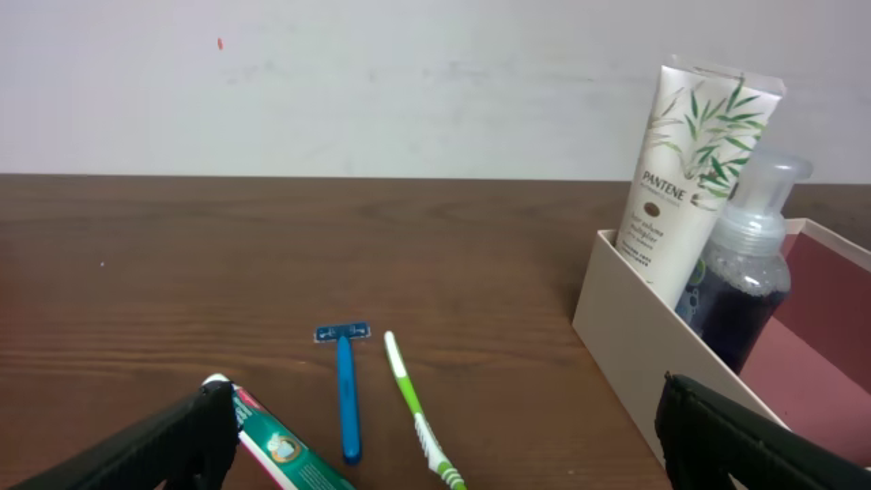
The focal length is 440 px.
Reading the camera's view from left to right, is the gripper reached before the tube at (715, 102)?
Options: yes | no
yes
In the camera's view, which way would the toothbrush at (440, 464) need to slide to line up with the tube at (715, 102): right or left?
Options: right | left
right
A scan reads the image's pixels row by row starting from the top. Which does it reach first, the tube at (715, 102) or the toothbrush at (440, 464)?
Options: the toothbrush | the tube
the tube
